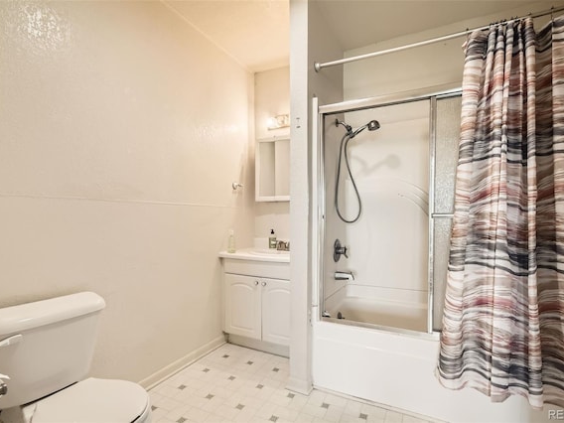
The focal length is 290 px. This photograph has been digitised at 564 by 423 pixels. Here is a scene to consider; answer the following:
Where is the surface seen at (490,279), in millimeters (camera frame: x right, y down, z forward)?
(1000, 327, 1332)

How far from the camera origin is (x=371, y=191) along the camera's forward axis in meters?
2.46

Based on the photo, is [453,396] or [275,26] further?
[275,26]

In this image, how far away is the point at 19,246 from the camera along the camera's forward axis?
1384mm

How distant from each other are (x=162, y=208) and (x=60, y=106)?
0.80 m

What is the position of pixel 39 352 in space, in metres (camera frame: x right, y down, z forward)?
(-1.02, 0.59, 1.26)

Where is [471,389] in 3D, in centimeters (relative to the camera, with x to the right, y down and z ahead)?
(100, 94, 148)

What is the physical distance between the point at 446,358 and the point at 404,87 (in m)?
1.99

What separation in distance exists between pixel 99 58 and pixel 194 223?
1210 mm

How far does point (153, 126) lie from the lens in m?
2.00

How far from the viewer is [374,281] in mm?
2407

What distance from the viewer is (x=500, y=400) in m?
1.28

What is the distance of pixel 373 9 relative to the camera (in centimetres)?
200

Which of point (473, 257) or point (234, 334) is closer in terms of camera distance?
point (473, 257)

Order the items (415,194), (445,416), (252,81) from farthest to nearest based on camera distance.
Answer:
1. (252,81)
2. (415,194)
3. (445,416)

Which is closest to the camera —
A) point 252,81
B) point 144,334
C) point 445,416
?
point 445,416

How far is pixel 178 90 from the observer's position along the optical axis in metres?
2.17

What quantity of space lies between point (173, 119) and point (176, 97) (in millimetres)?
169

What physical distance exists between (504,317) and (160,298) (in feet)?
6.66

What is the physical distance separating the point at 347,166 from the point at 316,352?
1482 mm

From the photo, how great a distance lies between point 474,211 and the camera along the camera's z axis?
139 cm

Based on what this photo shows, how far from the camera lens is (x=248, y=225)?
2941 mm
